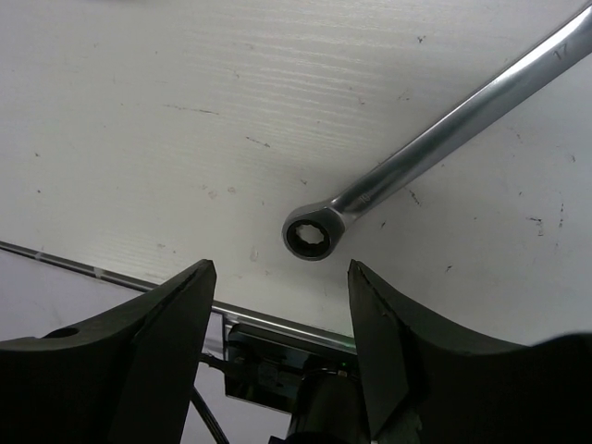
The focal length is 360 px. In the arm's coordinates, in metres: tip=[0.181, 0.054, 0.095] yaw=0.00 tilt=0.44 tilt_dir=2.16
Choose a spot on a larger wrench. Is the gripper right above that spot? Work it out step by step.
Larger wrench: at (568, 45)
Where the gripper would land: (323, 185)
Gap right in the picture ≈ 0.106 m
Gap up in the picture ≈ 0.079 m
Picture right, in the arm's axes = (cos(yaw), sin(yaw)) = (cos(0.00), sin(0.00)) = (1.000, 0.000)
Picture up, in the arm's axes = (-sin(yaw), cos(yaw)) = (0.000, 1.000)
Move = gap right · picture right + gap up · picture up = 0.106 · (1.000, 0.000) + 0.079 · (0.000, 1.000) = (0.106, 0.079) m
Goal = tip + move = (0.181, 0.054) + (0.106, 0.079) = (0.287, 0.133) m
Length of the move = √(0.106² + 0.079²) = 0.132 m
Lined up (within 0.02 m)? 0.132 ≥ 0.02, so no
